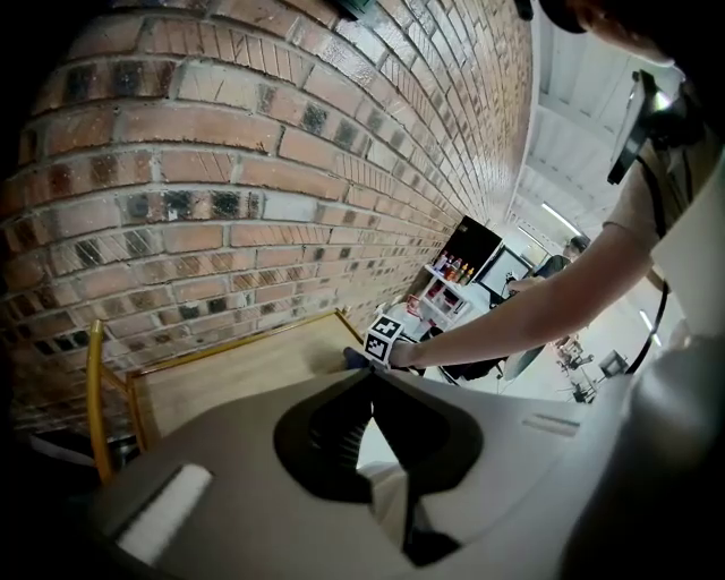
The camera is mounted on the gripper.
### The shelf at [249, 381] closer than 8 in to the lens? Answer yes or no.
No.

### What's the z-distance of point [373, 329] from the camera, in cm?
Close to 37.1 cm.

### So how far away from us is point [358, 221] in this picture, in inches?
Close to 19.2 in.

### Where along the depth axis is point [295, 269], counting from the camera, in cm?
The depth is 44.3 cm.

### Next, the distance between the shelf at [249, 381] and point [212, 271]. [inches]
Best guess: 10.2 in.

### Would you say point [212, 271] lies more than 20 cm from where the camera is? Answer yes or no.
Yes.

